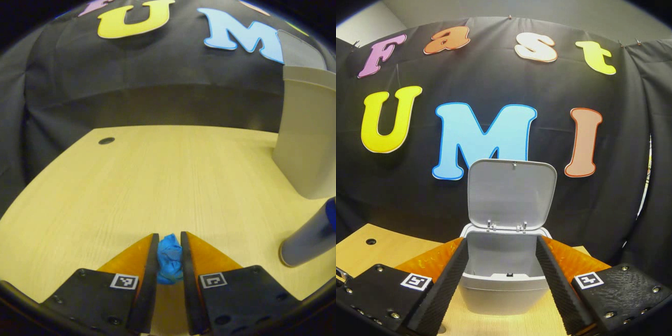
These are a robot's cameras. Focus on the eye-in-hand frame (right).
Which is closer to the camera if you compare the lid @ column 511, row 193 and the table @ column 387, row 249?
The lid
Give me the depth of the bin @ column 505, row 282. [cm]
21.2 centimetres
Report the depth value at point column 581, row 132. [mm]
544 millimetres
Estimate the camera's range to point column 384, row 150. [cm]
49.4 centimetres
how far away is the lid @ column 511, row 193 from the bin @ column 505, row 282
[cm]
20.6 centimetres
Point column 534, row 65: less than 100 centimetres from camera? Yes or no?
Yes
